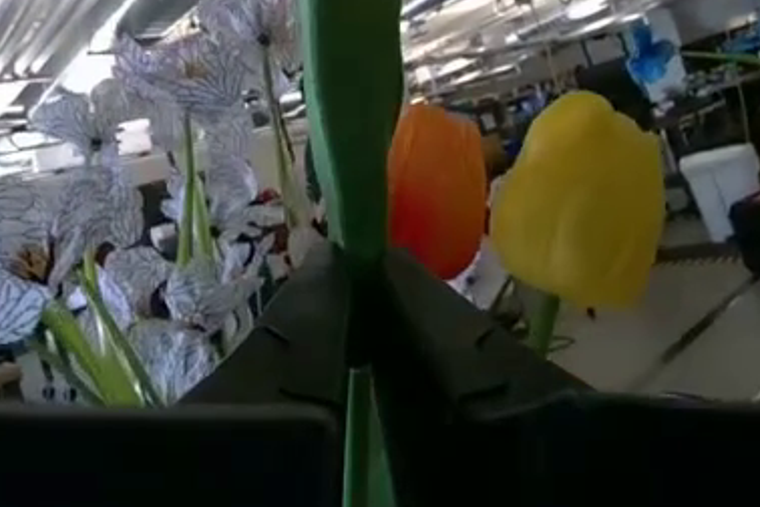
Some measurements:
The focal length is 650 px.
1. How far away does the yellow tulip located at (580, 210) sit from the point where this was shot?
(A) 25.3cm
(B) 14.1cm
(B)
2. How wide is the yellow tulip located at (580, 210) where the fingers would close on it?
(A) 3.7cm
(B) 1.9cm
(A)
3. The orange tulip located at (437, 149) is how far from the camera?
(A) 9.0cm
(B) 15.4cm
(B)
